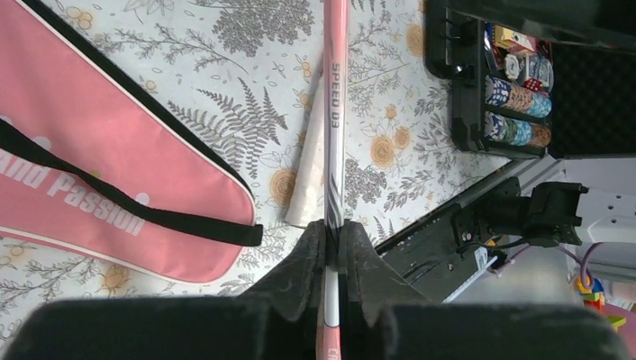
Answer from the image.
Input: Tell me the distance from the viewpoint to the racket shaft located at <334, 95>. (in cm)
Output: 11 cm
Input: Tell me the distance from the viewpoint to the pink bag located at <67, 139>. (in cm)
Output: 29 cm
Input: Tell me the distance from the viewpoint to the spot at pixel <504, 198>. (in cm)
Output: 60 cm
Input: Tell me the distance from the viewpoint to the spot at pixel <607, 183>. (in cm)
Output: 75 cm
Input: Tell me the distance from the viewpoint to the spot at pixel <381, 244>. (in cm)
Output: 49 cm
